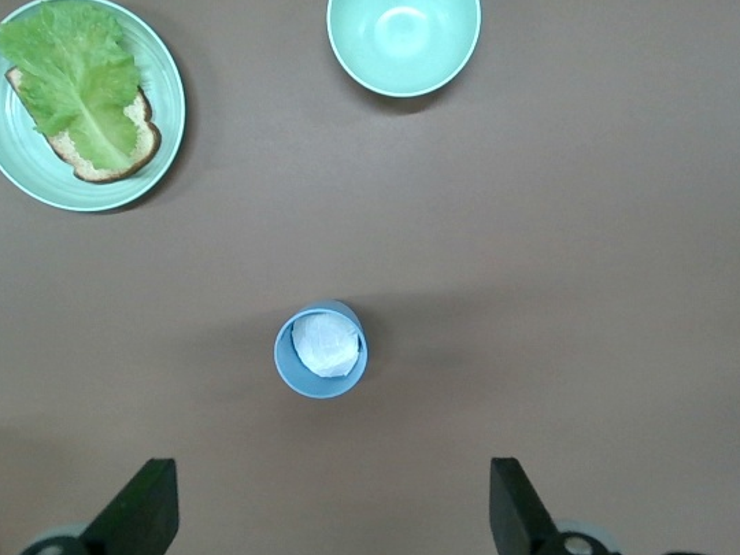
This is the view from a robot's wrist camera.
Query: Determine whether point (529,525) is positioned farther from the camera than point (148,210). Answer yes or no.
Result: No
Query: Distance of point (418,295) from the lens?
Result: 549mm
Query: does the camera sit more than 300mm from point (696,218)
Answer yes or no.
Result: Yes
